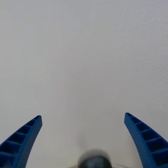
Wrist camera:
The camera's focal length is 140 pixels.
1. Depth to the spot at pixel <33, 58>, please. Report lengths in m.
It's roughly 0.232 meters from the lens.
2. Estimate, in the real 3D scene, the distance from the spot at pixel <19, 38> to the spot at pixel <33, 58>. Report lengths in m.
I get 0.043 meters.
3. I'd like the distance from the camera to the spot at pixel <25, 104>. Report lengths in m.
About 0.261 meters from the camera.
